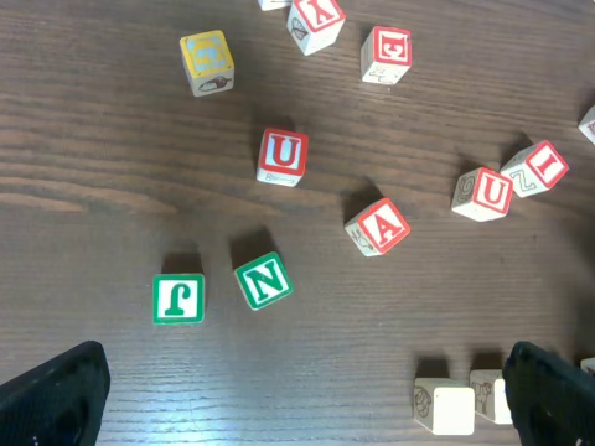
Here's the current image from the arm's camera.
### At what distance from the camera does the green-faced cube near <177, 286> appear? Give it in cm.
24.9 cm

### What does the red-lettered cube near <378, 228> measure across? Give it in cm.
3.7 cm

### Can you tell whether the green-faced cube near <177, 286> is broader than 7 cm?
no

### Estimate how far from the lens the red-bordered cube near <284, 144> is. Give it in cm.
27.5 cm

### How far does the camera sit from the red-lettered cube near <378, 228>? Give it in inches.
11.0 in

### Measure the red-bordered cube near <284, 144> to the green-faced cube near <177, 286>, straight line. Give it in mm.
117 mm

